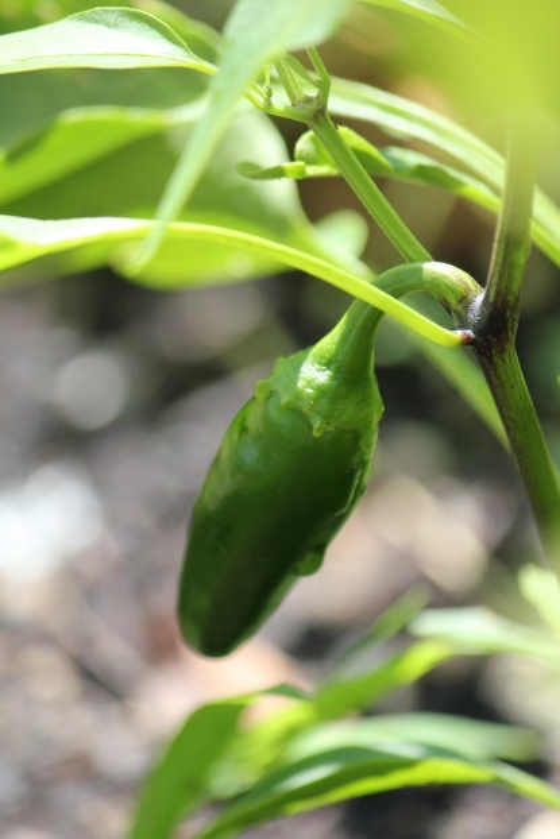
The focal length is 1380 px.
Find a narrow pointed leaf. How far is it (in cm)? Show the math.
Position in the image: (423, 734)
Opposite edges: (296, 737), (539, 739)
Size in pixels = √((539 − 296)² + (739 − 737)²) = 243 px
Actual size ≈ 5.1 cm
Distance = focal length × actual size / size in pixels = 1380 × 5.1 / 243 = 29.0 cm
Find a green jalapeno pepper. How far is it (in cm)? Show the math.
Position in the image: (281, 484)
Opposite edges: (197, 649), (370, 306)
Size in pixels = √((370 − 197)² + (649 − 306)²) = 384 px
Actual size ≈ 5.8 cm
Distance = focal length × actual size / size in pixels = 1380 × 5.8 / 384 = 20.8 cm
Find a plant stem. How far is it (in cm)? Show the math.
Position in the image: (347, 158)
Opposite edges: (282, 55), (414, 261)
Size in pixels = √((414 − 282)² + (261 − 55)²) = 245 px
Actual size ≈ 3.2 cm
Distance = focal length × actual size / size in pixels = 1380 × 3.2 / 245 = 18.0 cm
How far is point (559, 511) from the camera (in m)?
0.195
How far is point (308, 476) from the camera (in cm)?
20.3
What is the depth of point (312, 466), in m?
0.203
